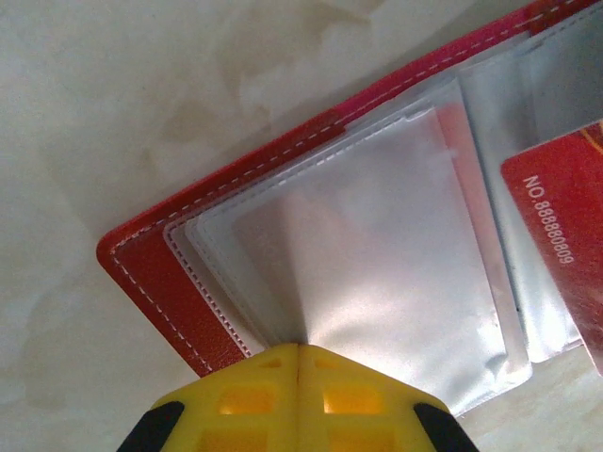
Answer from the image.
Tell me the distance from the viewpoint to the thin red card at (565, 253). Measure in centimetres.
8.7 centimetres
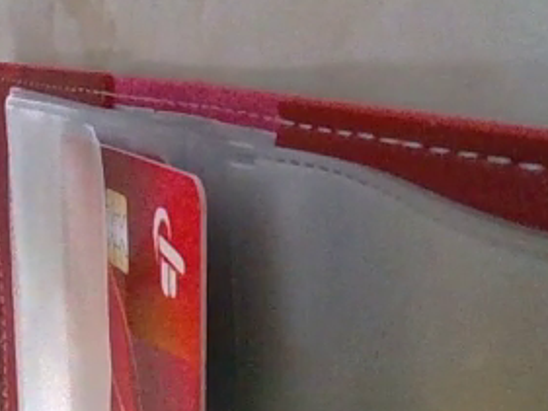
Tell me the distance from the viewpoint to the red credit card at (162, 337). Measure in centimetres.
9.6 centimetres
